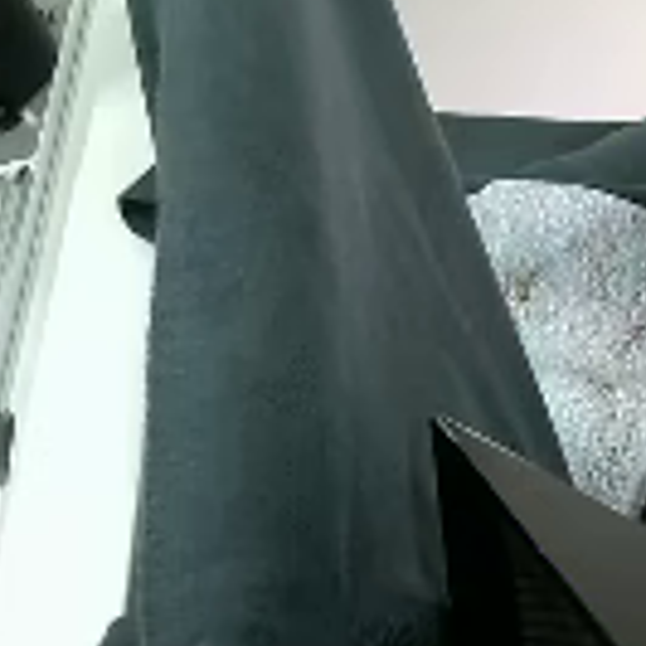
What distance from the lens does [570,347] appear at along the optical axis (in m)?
0.34

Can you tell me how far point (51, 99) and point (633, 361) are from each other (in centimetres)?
44.8

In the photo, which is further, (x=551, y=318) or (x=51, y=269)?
(x=51, y=269)

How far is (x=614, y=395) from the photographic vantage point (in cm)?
32.4

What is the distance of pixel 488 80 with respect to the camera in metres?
0.57

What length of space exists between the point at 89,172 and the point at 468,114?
22.1 cm

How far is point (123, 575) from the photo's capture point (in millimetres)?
436

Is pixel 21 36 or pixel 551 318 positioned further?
pixel 21 36

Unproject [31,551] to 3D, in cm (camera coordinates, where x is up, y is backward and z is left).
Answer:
(-9.6, -45.6, 12.2)

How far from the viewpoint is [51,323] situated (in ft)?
1.82

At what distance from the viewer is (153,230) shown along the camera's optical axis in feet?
1.89

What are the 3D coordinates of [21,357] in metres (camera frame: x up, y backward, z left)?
(-0.017, -0.541, 0.149)

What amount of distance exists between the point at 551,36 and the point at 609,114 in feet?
0.24

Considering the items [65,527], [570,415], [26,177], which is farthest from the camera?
[26,177]

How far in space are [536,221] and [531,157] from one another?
0.618 ft

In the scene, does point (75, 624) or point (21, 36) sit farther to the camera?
point (21, 36)

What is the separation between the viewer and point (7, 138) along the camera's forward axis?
654 mm

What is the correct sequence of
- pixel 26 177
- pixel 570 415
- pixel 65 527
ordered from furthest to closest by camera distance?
pixel 26 177 → pixel 65 527 → pixel 570 415

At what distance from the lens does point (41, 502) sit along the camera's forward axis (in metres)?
0.47

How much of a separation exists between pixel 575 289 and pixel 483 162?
7.69 inches

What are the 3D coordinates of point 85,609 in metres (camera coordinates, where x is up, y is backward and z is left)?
(-0.112, -0.429, 0.093)

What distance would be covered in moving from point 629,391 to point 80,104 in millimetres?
458

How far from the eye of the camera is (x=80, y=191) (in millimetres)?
626
